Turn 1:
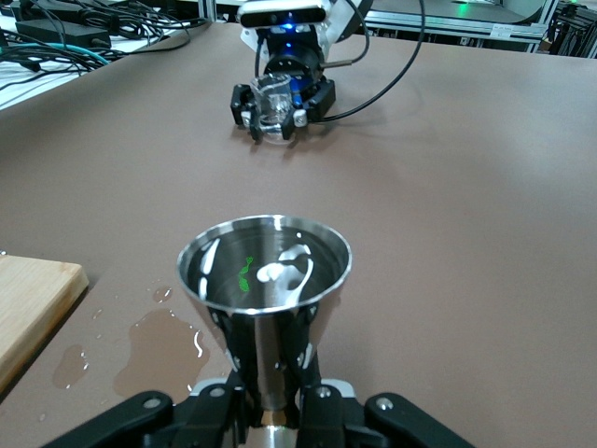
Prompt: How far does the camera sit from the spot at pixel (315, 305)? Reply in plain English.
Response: Somewhere near 8.7 cm.

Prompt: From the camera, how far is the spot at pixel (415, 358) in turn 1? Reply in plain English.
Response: Around 22.3 cm.

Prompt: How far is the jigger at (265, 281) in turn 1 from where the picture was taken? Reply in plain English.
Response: Maybe 11.9 cm.

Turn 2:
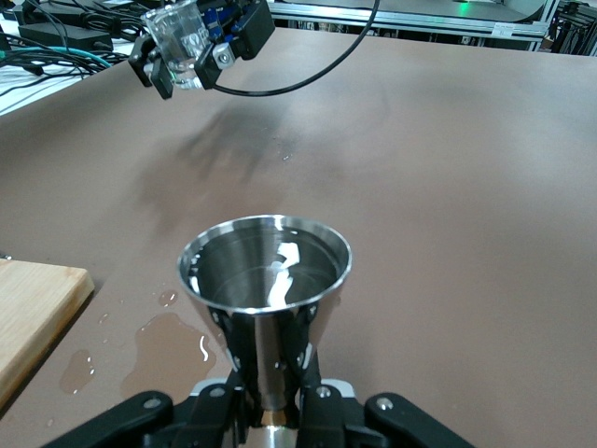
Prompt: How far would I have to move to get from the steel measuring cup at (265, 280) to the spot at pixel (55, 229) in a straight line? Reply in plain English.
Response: I get 26.7 cm.

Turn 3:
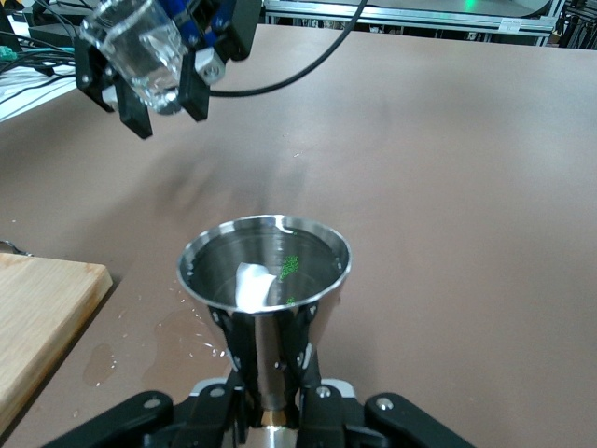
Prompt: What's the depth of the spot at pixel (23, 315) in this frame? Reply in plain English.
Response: It's about 21.2 cm away.

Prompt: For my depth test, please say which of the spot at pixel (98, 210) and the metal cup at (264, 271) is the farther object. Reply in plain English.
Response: the spot at pixel (98, 210)

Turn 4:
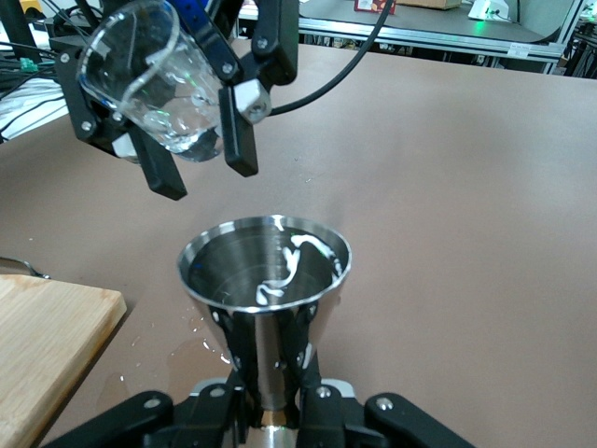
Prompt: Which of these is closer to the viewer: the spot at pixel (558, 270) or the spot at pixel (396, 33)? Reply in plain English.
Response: The spot at pixel (558, 270) is nearer the lens.

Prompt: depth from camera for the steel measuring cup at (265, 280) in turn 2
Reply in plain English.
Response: Roughly 12.0 cm from the viewpoint.

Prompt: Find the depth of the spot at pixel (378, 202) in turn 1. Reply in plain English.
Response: Estimated at 35.9 cm.

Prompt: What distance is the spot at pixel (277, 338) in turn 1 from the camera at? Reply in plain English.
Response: Roughly 8.9 cm from the viewpoint.

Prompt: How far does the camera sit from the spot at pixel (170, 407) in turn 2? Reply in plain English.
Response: Approximately 11.1 cm.

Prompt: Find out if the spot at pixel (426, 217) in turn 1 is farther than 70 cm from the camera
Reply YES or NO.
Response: NO.

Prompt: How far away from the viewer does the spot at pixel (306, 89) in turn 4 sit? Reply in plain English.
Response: Roughly 72.5 cm from the viewpoint.

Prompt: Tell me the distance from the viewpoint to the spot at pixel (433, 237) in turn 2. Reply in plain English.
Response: It's roughly 31.9 cm from the lens.

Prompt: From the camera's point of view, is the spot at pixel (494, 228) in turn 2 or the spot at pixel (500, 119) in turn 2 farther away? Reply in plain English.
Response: Looks like the spot at pixel (500, 119) in turn 2.

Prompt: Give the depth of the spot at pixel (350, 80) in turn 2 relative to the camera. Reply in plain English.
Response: About 68.1 cm.

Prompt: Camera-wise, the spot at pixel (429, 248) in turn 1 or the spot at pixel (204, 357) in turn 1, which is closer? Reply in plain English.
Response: The spot at pixel (204, 357) in turn 1 is nearer the lens.

